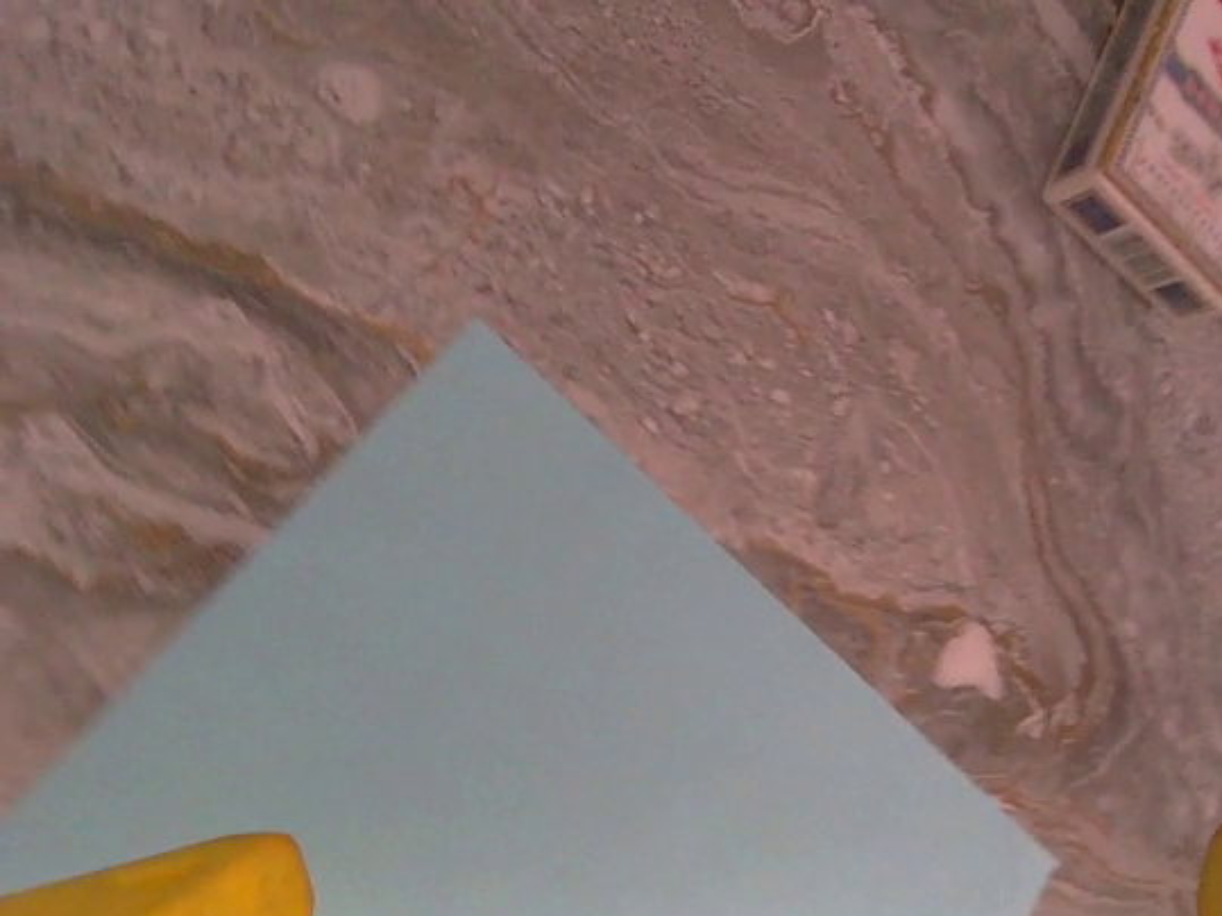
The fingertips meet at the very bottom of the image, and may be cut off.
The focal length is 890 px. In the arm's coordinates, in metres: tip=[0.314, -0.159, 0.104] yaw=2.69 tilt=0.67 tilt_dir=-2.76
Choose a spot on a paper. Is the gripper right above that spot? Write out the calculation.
Paper: at (626, 844)
Spot straight below the gripper: (531, 738)
Gap right in the image ≈ 0.020 m
Gap up in the image ≈ -0.023 m
Image right, in the arm's axes = (cos(yaw), sin(yaw)) = (cos(2.69), sin(2.69)) = (-0.900, 0.436)
Image up, in the arm's axes = (-sin(yaw), cos(yaw)) = (-0.436, -0.900)
Move = gap right × image right + gap up × image up = 0.020 × (-0.900, 0.436) + (-0.023) × (-0.436, -0.900) = (-0.008, 0.029) m
New position = tip + move = (0.314, -0.159) + (-0.008, 0.029) = (0.306, -0.130) m
Distance to move = √((-0.008)² + 0.029²) = 0.030 m
Lined up (within 0.02 m)? 0.030 ≥ 0.02, so no
